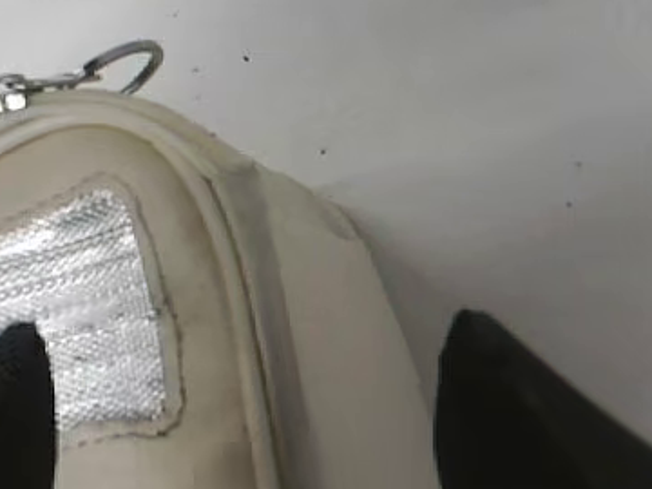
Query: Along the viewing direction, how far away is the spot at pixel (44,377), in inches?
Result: 4.4 in.
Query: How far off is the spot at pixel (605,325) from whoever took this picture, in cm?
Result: 25.2 cm.
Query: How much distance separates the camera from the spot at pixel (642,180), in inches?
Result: 10.0 in.
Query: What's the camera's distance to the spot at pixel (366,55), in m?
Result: 0.276 m.
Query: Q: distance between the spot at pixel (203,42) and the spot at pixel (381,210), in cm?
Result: 8.3 cm.
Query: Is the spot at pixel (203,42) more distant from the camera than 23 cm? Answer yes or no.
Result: Yes.
